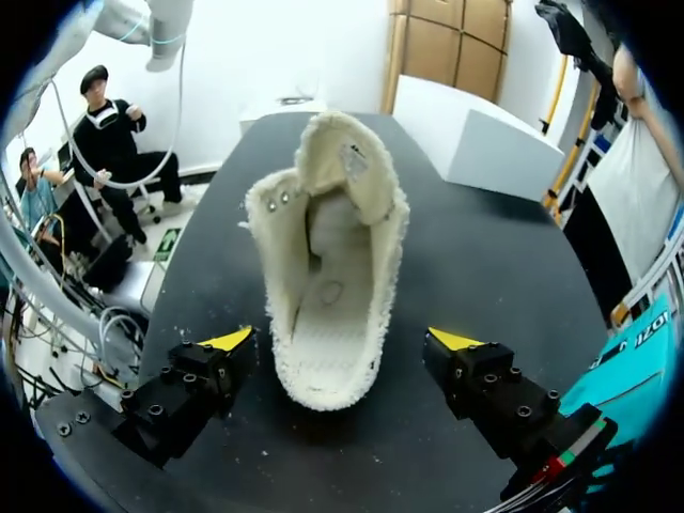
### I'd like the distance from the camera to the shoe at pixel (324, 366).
14.9 cm

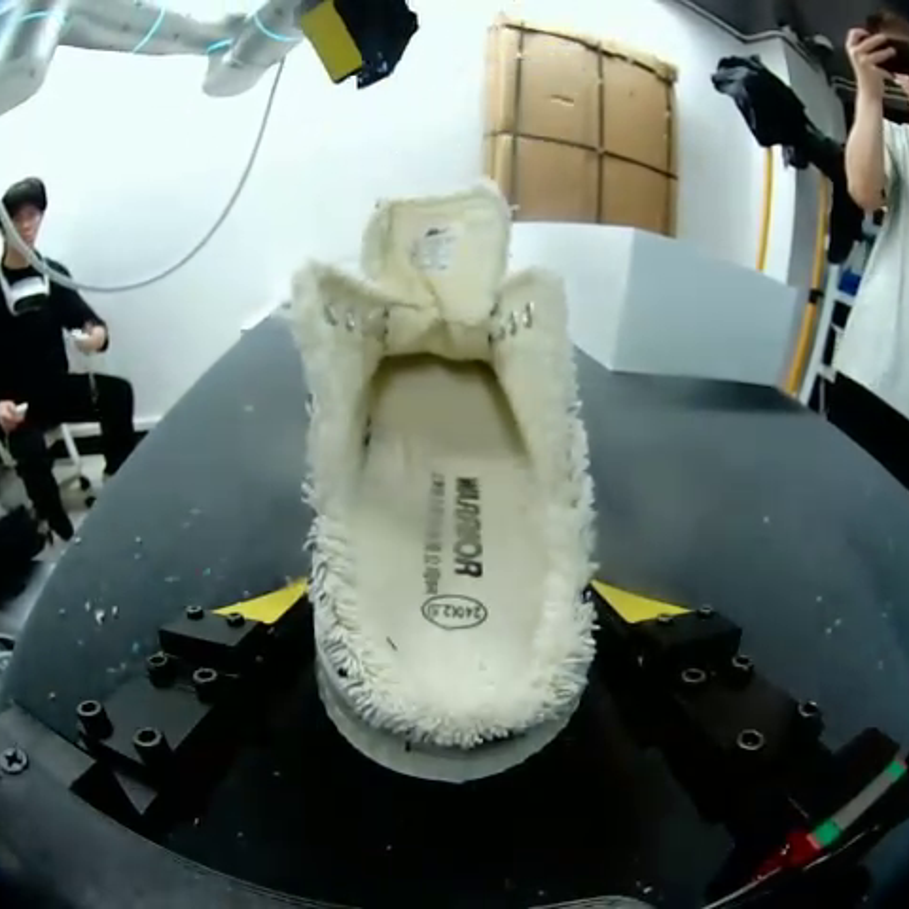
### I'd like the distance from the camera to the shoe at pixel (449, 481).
14.5 cm

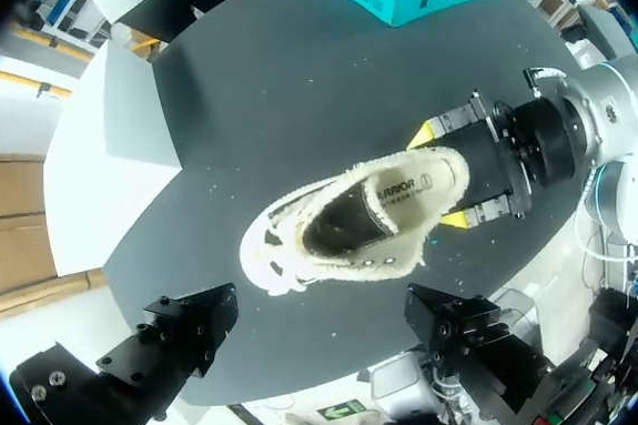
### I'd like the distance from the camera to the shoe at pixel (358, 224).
19.1 cm

